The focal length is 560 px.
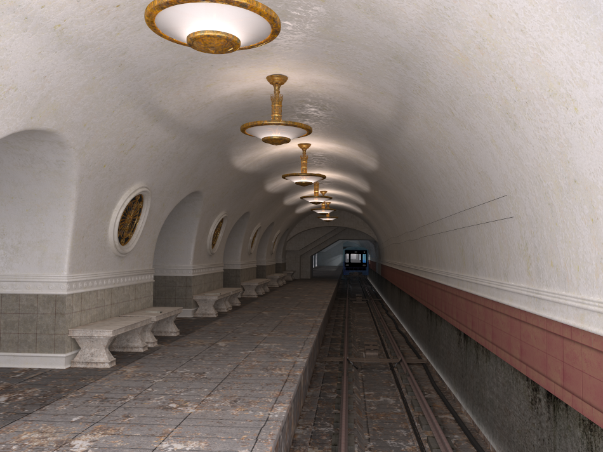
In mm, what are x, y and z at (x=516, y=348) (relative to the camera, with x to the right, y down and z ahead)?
(2371, 1348, 6166)

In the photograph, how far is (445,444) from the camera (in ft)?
22.8

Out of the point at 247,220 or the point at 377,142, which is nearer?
the point at 377,142

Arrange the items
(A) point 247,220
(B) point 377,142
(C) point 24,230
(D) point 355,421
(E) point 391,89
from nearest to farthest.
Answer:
(E) point 391,89
(C) point 24,230
(D) point 355,421
(B) point 377,142
(A) point 247,220

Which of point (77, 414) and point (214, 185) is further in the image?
point (214, 185)

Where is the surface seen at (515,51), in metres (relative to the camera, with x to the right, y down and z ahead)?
(1.54, -1.26, 4.03)

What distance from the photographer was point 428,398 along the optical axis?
9.96 meters

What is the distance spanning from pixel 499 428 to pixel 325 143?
7147 millimetres

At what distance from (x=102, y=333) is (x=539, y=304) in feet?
17.8

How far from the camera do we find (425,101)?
6540mm

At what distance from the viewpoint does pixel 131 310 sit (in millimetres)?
9763

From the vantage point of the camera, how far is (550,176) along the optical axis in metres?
4.62

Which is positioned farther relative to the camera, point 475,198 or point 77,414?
point 475,198

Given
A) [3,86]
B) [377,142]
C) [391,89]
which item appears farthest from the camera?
[377,142]

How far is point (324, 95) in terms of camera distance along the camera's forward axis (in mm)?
8585

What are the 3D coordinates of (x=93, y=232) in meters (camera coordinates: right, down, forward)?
(-2.99, 0.09, 8.15)

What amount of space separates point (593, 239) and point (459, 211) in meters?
4.37

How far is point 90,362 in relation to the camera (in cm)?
754

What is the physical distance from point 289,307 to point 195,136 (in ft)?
25.1

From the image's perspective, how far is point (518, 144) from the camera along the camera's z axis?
16.4 feet

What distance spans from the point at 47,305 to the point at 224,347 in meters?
2.84

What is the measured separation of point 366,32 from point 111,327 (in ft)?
16.7

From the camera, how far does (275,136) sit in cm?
768
